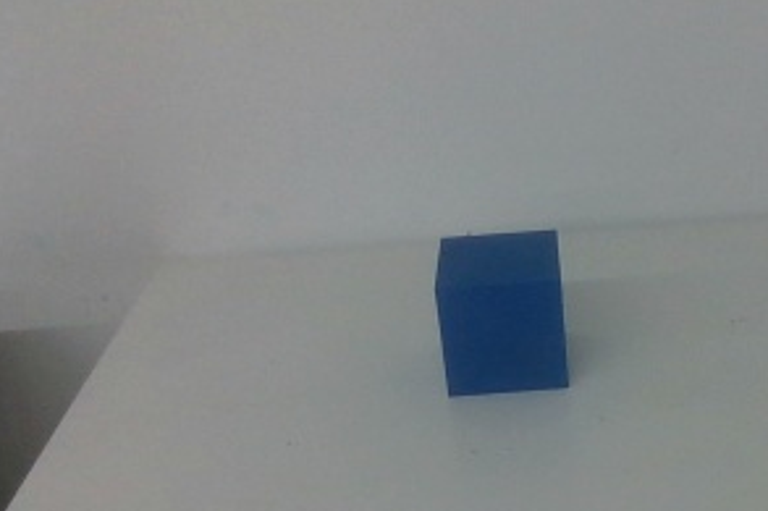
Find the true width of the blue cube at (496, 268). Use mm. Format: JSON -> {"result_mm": 50}
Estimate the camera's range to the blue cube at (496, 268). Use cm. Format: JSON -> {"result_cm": 48.0}
